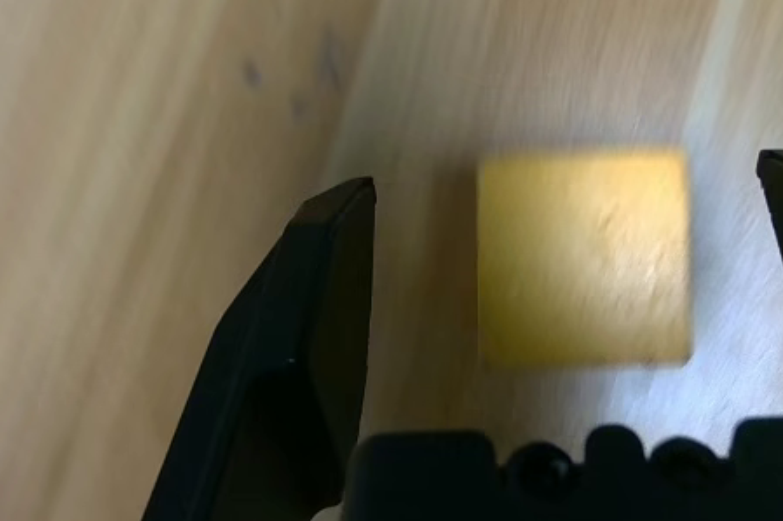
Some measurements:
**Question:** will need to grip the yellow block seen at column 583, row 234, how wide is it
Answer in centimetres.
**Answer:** 3.7 centimetres.

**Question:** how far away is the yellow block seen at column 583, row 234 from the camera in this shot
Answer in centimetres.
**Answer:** 12.4 centimetres.

